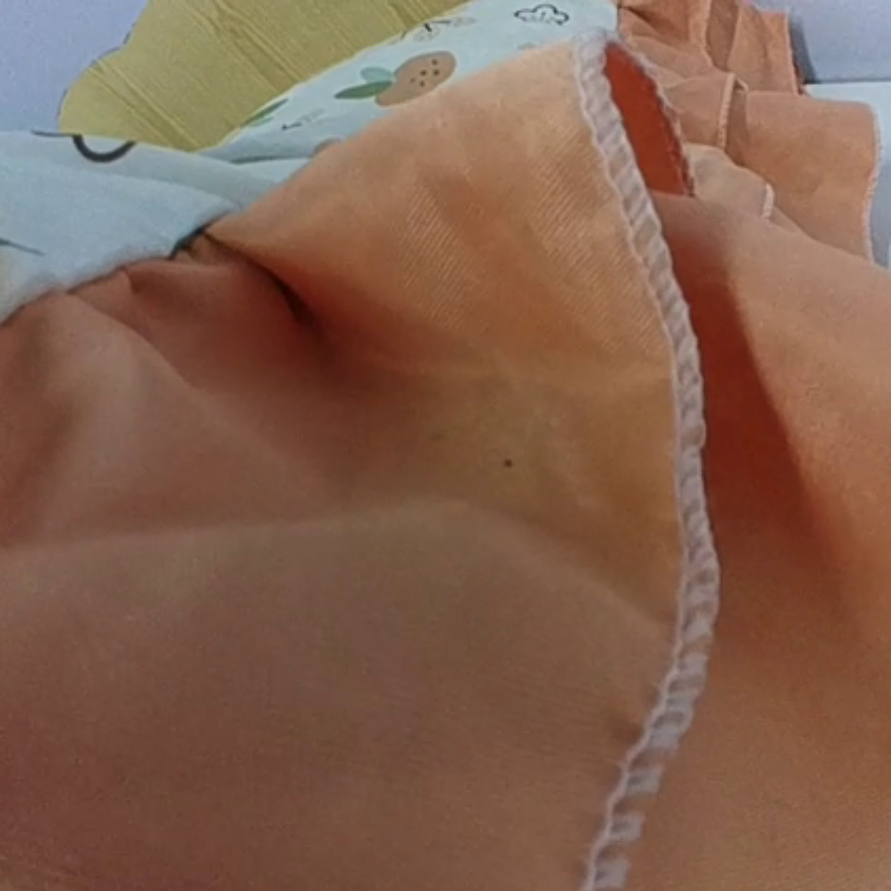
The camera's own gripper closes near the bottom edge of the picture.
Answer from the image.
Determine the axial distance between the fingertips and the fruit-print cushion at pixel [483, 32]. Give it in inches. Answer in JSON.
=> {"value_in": 10.5}
